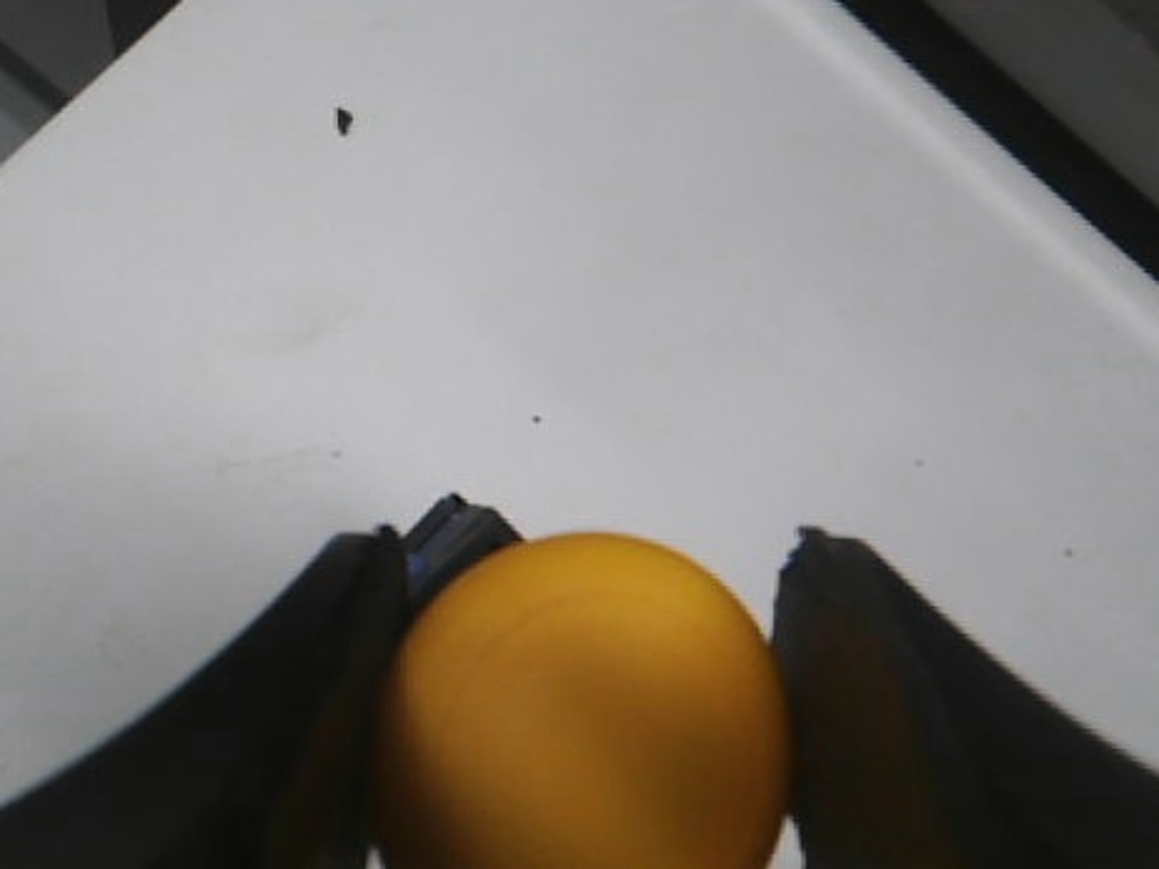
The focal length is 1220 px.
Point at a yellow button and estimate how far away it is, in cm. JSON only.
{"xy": [582, 767], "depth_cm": 10.3}
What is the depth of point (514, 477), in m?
0.268
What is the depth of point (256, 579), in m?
0.248
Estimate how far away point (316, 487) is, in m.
0.255
